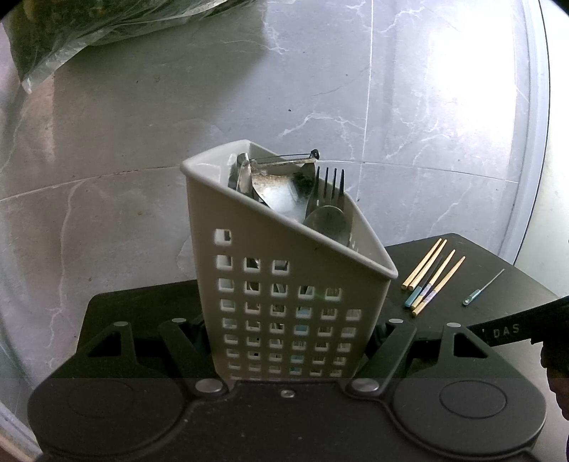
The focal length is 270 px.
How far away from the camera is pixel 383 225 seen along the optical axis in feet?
1.388

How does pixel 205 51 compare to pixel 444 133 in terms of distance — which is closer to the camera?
pixel 205 51

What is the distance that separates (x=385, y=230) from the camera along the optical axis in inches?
16.95

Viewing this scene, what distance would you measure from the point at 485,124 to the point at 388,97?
274 mm

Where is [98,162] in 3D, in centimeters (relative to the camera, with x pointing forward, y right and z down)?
(23.5, -20.2, -9.2)

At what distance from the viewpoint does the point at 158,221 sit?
0.292 m

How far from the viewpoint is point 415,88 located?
0.319 metres

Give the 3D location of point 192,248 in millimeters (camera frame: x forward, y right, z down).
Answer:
(323, -110, 6)

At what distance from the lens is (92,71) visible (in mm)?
185

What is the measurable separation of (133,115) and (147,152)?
0.153 ft

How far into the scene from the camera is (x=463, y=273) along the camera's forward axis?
0.406 m

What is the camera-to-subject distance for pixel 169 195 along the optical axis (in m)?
0.284

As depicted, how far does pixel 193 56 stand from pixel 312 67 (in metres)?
0.145

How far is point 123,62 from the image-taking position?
0.196m

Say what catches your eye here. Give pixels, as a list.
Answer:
- light plastic basket [284,284]

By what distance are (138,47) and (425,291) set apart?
502mm

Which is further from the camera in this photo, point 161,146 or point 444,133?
point 444,133
